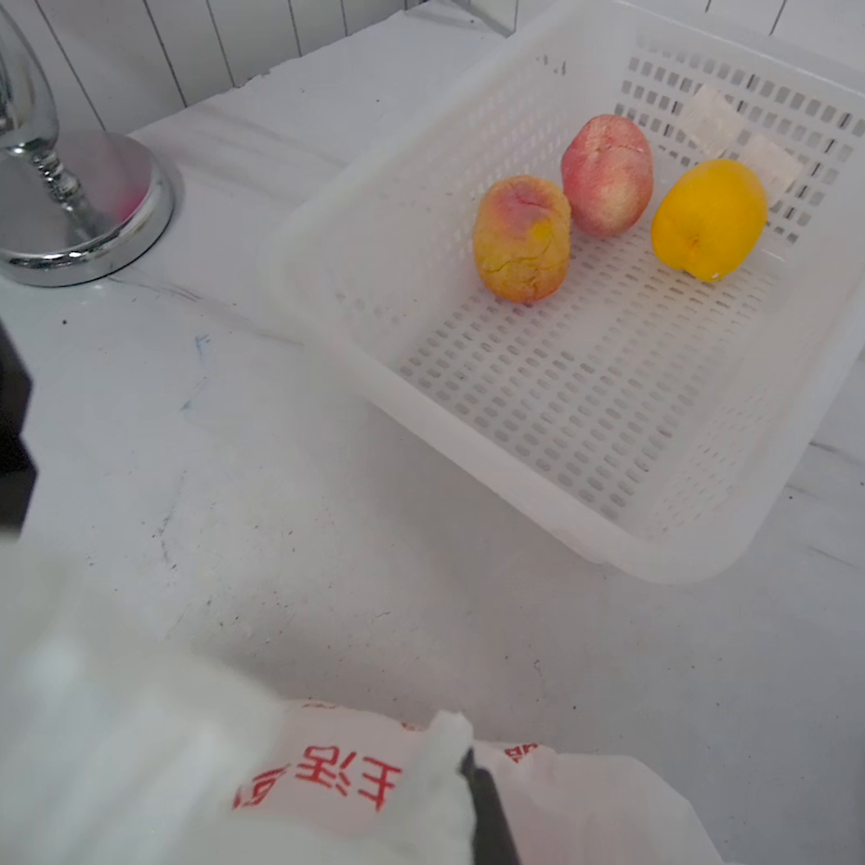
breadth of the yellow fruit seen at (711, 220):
6.8 cm
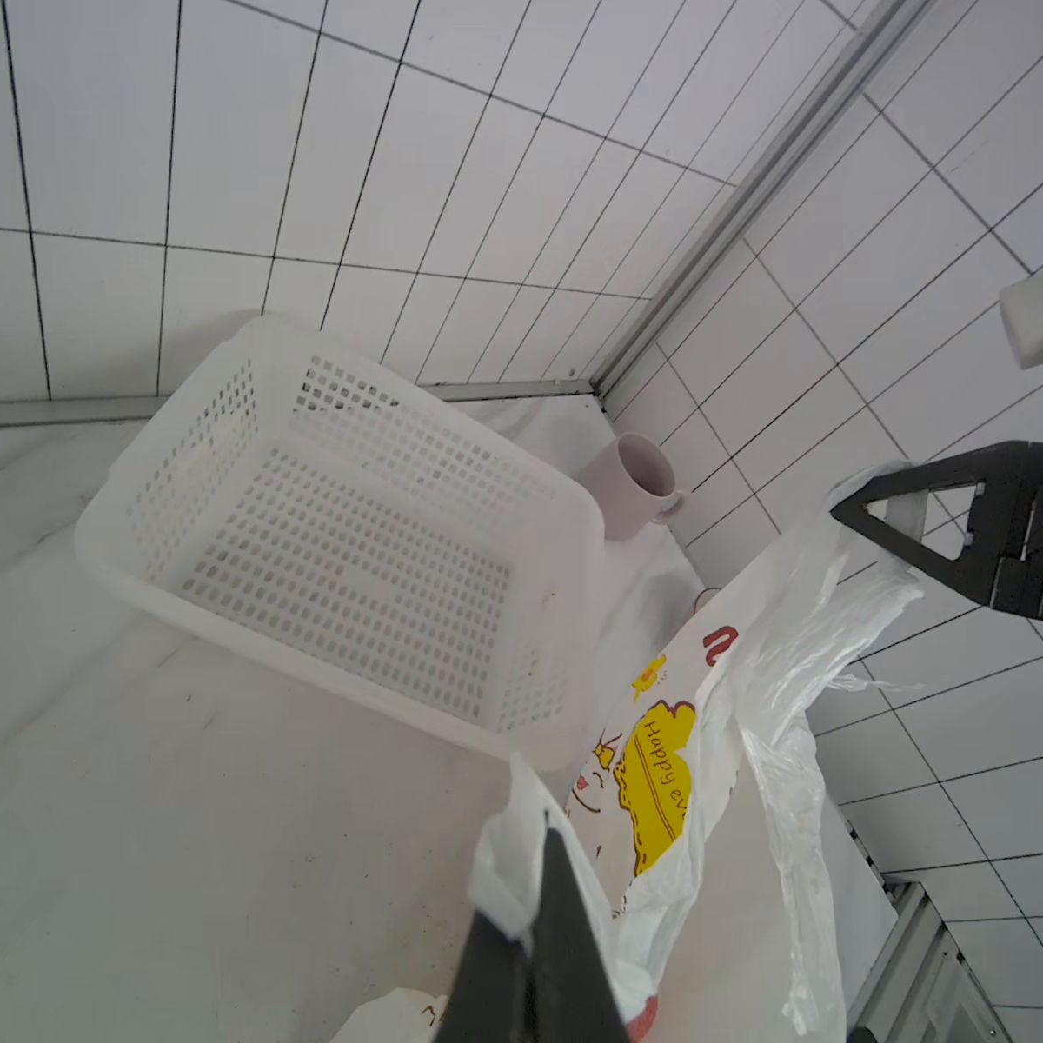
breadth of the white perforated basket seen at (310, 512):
35.3 cm
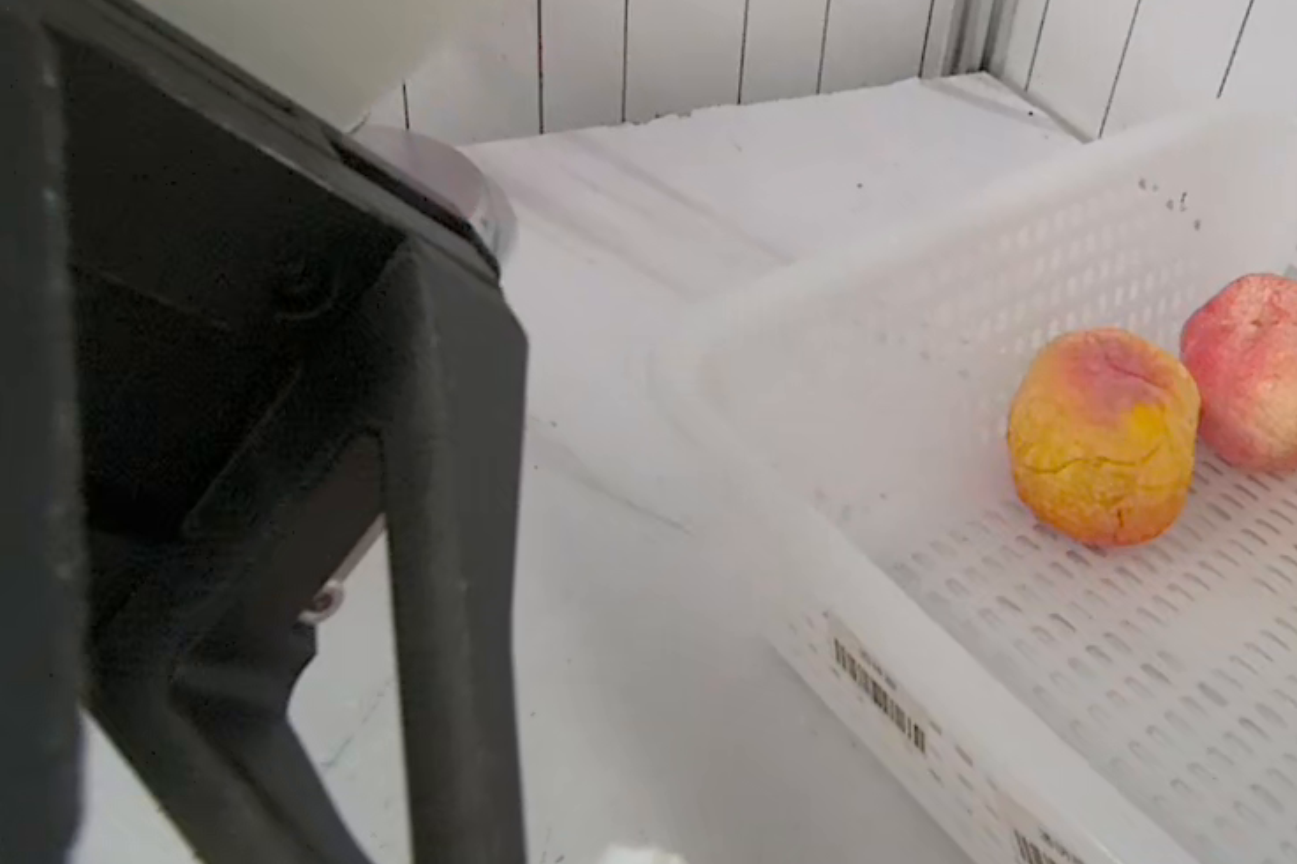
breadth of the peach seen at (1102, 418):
6.6 cm
